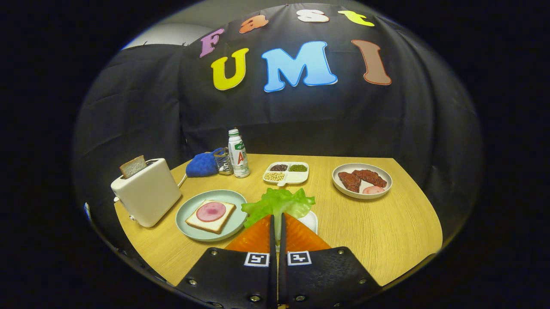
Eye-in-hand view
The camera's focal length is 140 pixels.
depth order the surface at <341, 208> vs the surface at <276, 112> - farther: The surface at <276, 112>.
the surface at <232, 165> camera depth: 0.52 metres.
the surface at <303, 148> camera range: 0.68 metres.
